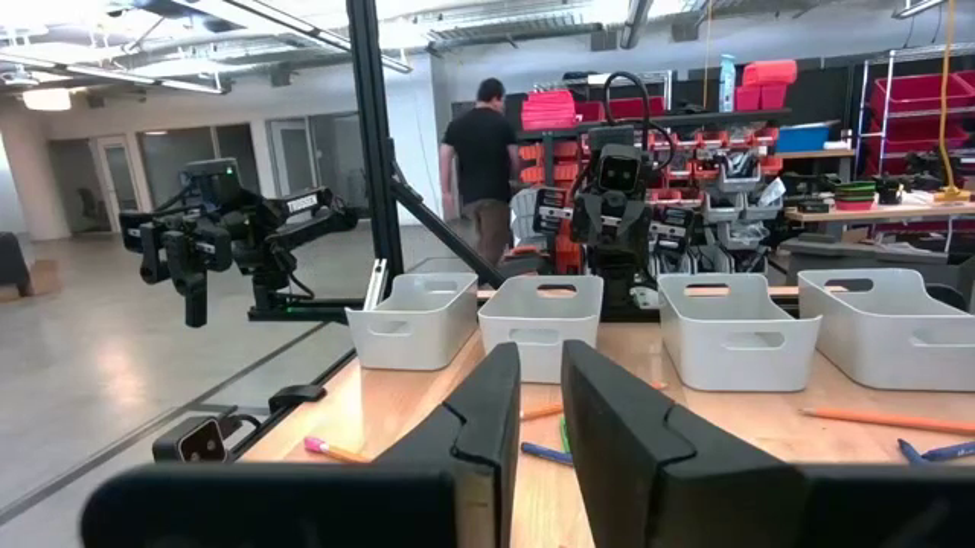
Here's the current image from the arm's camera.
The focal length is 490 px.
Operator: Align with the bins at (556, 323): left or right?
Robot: right
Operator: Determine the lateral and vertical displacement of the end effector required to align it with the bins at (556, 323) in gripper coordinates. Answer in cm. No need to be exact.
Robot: 6 centimetres right; 18 centimetres down
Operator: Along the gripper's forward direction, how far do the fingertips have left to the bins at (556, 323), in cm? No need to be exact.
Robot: approx. 39 centimetres
